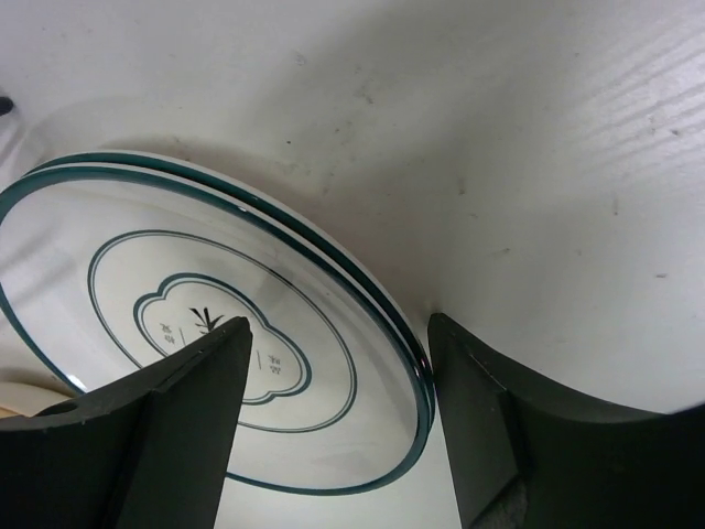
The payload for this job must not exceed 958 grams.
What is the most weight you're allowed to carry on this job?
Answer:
958 grams
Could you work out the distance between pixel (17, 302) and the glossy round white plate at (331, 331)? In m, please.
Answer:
Approximately 0.14 meters
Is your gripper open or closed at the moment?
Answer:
Open
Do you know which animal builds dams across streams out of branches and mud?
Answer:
Beavers build dams out of branches and mud.
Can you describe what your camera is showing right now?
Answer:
I see stacked white plates with teal rims on a pale, marked surface, with the dark jaws of my gripper near their edge.
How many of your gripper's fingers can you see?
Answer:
Two
